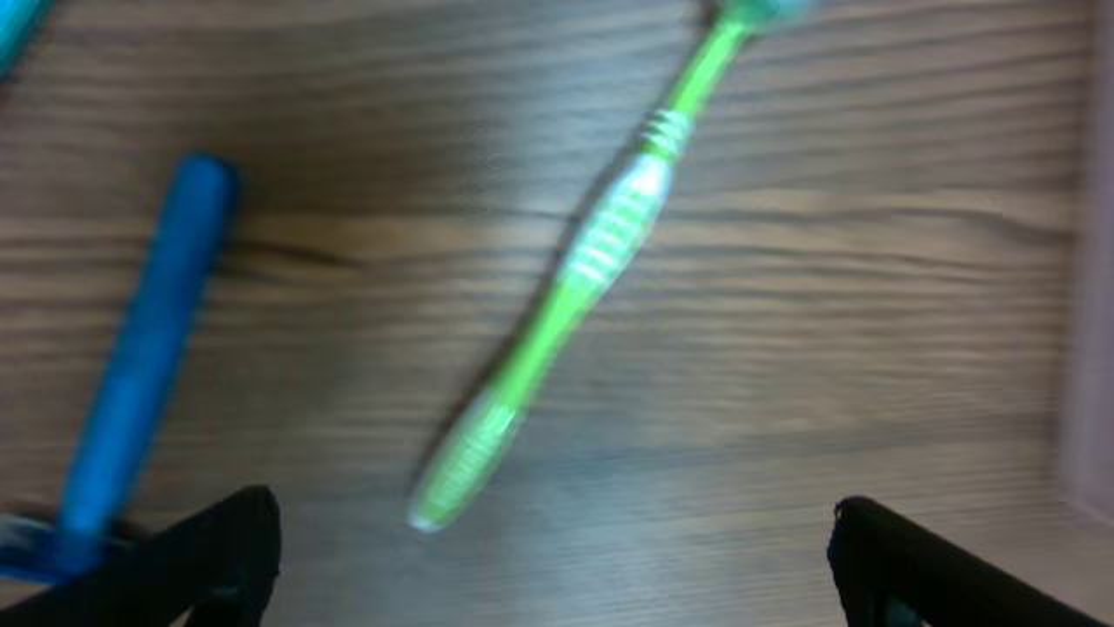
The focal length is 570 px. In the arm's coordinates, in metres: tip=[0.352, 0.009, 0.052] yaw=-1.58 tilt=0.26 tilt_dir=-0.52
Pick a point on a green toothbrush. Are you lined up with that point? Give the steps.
Green toothbrush: pixel (617, 227)
Where the gripper would land: (527, 390)
Offset right in the image ≈ 0.023 m
Offset up in the image ≈ 0.044 m
Image right, in the arm's axes = (cos(yaw), sin(yaw)) = (cos(-1.58), sin(-1.58)) = (-0.009, -1.000)
Image up, in the arm's axes = (-sin(yaw), cos(yaw)) = (1.000, -0.009)
Move = offset right × image right + offset up × image up = 0.023 × (-0.009, -1.000) + 0.044 × (1.000, -0.009) = (0.044, -0.023) m
Goal = tip + move = (0.352, 0.009) + (0.044, -0.023) = (0.396, -0.014) m
Distance to move = √(0.044² + (-0.023)²) = 0.050 m
Lined up (within 0.02 m)? 0.050 ≥ 0.02, so no
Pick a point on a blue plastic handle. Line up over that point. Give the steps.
Blue plastic handle: pixel (136, 382)
Where the gripper would land: (527, 390)
Offset right in the image ≈ -0.093 m
Offset up in the image ≈ 0.008 m
Image right, in the arm's axes = (cos(yaw), sin(yaw)) = (cos(-1.58), sin(-1.58)) = (-0.009, -1.000)
Image up, in the arm's axes = (-sin(yaw), cos(yaw)) = (1.000, -0.009)
Move = offset right × image right + offset up × image up = -0.093 × (-0.009, -1.000) + 0.008 × (1.000, -0.009) = (0.009, 0.093) m
Goal = tip + move = (0.352, 0.009) + (0.009, 0.093) = (0.361, 0.102) m
Distance to move = √(0.009² + 0.093²) = 0.093 m
Already lined up (within 0.02 m)? 0.093 ≥ 0.02, so no
